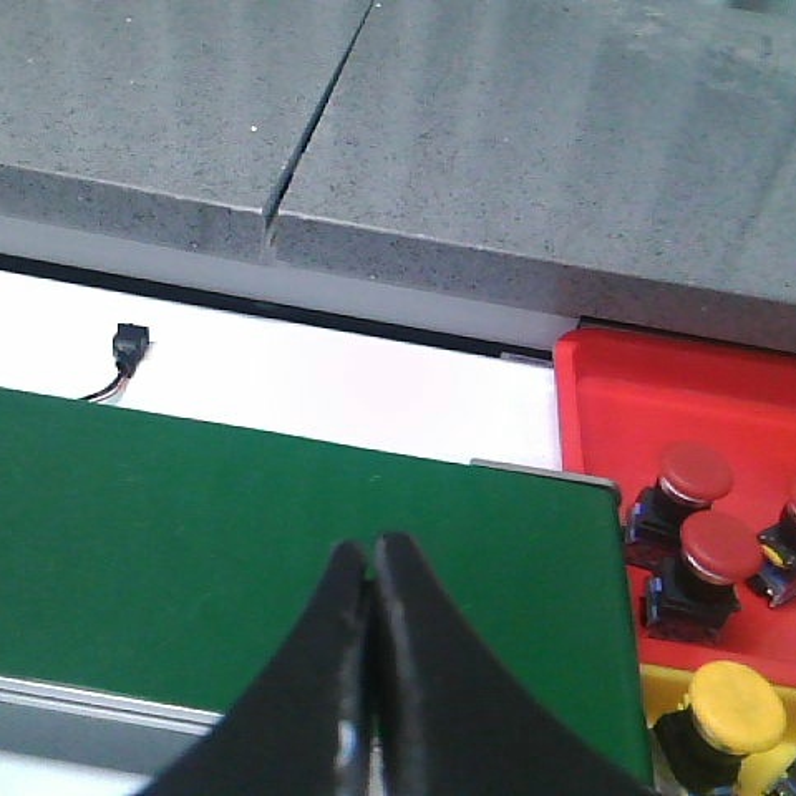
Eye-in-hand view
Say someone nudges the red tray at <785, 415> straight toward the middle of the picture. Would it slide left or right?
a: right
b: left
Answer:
b: left
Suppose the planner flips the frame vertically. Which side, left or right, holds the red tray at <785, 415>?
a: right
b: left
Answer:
a: right
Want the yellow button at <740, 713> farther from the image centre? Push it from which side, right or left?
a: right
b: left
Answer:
b: left
